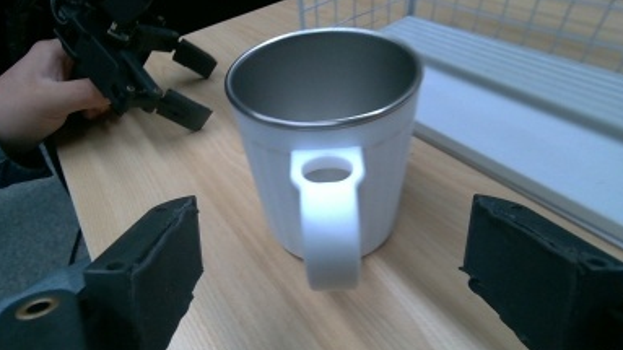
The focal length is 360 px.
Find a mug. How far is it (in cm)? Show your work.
Position in the image: (322, 85)
Opposite edges: (309, 30), (376, 246)
Span in the image = sqrt((376 - 309)^2 + (246 - 30)^2) = 226 px
True span ≈ 12.0 cm
Depth = focal length * true span / span in the image = 360 * 12.0 / 226 = 19.1 cm
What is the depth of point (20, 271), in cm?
99.2
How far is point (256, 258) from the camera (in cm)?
21.0
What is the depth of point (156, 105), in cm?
27.6
